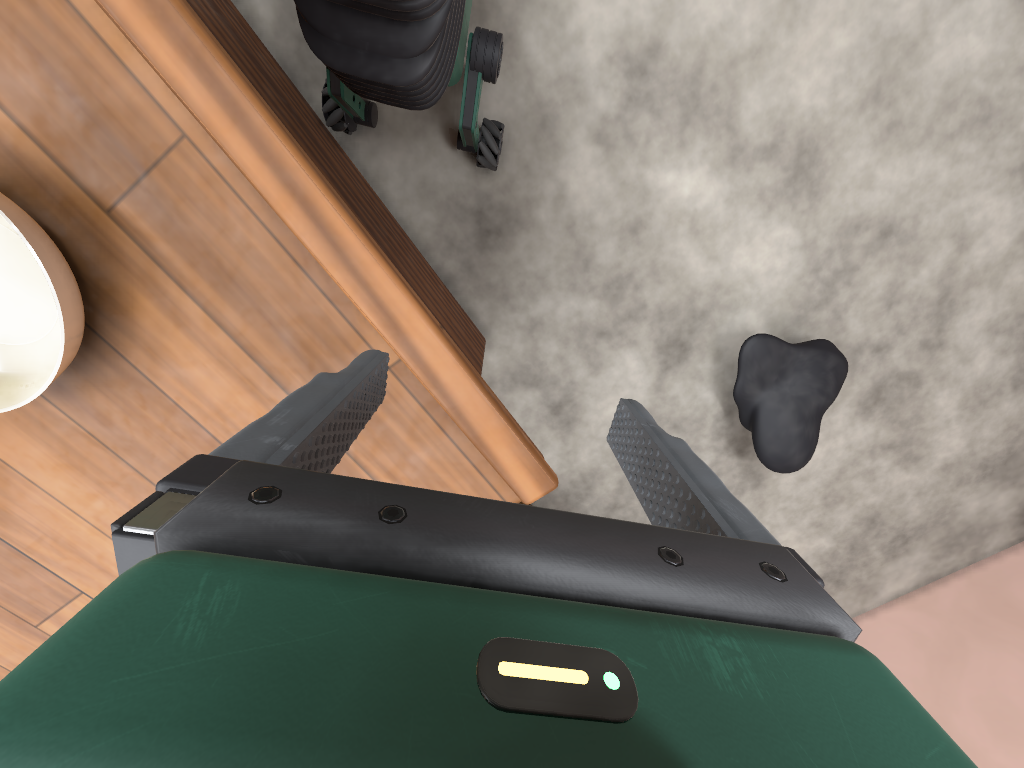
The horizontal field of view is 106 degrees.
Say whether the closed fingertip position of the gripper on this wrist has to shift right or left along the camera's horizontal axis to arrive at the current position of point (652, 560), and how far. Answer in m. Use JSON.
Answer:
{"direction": "right", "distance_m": 0.029}

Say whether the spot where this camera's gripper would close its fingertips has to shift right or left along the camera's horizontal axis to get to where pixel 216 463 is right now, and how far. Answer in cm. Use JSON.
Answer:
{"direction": "left", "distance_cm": 5.8}

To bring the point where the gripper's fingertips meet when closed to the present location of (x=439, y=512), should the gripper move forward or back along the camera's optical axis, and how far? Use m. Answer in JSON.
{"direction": "back", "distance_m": 0.117}

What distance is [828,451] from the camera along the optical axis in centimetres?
153.6

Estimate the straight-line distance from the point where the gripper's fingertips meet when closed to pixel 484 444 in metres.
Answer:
0.32

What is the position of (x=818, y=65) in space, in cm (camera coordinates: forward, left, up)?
(108.6, -86.7, 90.1)

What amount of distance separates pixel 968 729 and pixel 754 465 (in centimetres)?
121.0

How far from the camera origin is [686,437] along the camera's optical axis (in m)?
1.49

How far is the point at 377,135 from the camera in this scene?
111.3 cm

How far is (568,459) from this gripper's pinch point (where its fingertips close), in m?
1.38

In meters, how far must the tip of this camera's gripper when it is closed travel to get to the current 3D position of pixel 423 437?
0.34

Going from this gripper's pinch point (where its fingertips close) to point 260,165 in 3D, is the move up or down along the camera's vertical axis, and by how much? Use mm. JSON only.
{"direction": "up", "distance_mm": 222}

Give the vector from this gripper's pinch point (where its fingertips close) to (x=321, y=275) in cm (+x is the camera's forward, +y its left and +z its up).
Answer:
(23.9, 20.7, 12.7)

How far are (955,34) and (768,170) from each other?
0.56m

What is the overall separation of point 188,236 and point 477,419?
0.37 meters

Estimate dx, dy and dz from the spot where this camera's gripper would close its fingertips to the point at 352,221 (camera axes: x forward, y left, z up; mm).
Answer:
(219, 164, 178)

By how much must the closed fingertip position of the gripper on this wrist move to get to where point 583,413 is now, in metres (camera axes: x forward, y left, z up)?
(1.259, -0.273, -0.104)

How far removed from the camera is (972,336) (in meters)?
1.38

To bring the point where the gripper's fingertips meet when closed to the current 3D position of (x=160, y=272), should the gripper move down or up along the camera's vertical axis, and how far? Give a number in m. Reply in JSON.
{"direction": "up", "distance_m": 0.129}

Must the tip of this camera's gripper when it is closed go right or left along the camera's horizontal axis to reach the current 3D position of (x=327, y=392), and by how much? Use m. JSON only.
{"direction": "left", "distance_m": 0.055}
